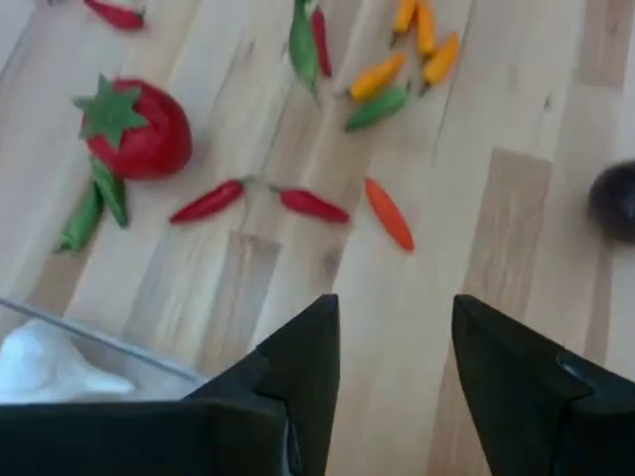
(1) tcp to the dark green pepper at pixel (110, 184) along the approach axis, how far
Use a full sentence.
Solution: To be level with the dark green pepper at pixel (110, 184), the gripper must still advance 20.4cm.
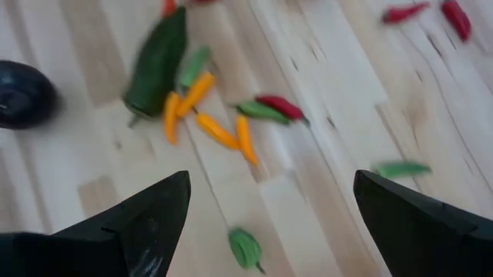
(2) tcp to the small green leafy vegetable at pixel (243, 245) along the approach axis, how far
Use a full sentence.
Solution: To be level with the small green leafy vegetable at pixel (243, 245), the gripper must still advance 9.1cm.
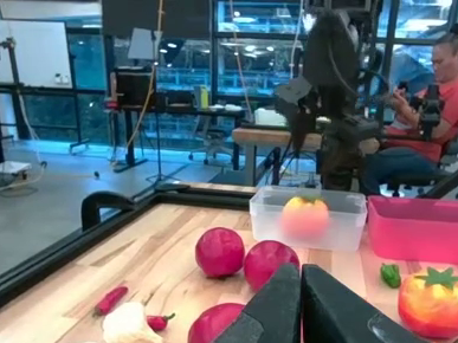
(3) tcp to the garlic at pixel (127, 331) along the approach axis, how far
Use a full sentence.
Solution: To be level with the garlic at pixel (127, 331), the gripper must still advance 19.7cm.
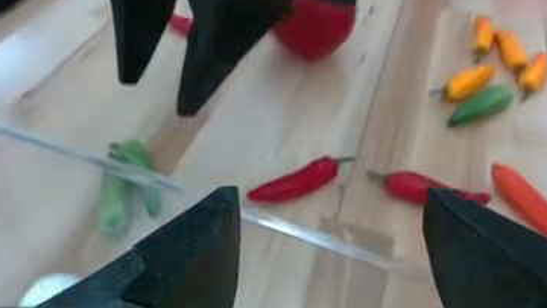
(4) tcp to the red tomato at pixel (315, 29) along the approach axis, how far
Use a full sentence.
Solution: To be level with the red tomato at pixel (315, 29), the gripper must still advance 24.0cm.
